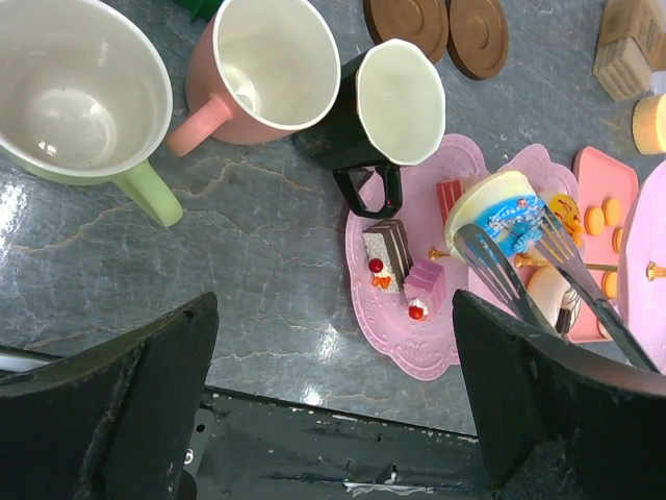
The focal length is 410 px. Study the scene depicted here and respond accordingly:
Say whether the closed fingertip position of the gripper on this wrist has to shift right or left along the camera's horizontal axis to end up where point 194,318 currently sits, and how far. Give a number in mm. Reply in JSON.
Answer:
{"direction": "left", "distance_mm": 43}

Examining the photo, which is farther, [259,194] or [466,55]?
[466,55]

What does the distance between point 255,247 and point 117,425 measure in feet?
0.854

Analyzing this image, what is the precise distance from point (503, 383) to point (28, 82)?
29.1 cm

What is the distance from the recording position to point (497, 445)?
0.108 meters

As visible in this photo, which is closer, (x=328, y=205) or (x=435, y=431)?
(x=328, y=205)

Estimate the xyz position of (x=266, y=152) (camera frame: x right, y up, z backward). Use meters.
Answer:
(-0.061, 0.083, -0.342)

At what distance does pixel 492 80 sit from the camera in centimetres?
51.0

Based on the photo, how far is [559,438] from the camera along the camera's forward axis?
0.255ft

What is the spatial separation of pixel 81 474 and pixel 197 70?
0.754ft

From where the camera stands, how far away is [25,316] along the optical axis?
25.4 cm

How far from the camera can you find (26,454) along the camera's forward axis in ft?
0.197

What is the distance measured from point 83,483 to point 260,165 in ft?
0.948

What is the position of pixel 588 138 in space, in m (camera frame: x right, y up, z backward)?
(0.404, 0.183, -0.654)

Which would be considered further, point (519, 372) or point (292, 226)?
point (292, 226)

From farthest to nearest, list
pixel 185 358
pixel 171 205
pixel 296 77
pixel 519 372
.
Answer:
pixel 296 77 → pixel 171 205 → pixel 185 358 → pixel 519 372

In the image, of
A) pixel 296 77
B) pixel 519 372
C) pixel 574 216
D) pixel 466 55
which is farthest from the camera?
pixel 466 55

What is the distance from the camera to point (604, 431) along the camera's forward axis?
0.064m

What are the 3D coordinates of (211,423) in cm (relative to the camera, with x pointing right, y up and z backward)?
(-10.0, -13.4, -31.6)

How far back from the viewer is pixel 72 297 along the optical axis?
0.267 m

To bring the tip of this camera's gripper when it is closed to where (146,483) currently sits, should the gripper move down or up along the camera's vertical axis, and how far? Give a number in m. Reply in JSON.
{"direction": "down", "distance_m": 0.035}

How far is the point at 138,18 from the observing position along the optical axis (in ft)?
0.930

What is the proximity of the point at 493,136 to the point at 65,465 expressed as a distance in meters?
0.538

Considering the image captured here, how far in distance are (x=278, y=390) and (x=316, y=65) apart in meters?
0.262

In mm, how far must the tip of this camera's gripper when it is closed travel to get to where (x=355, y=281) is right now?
231

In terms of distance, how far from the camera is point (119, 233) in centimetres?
28.2

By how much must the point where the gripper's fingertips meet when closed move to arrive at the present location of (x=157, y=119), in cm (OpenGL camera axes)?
(-9.3, 8.8, -6.2)
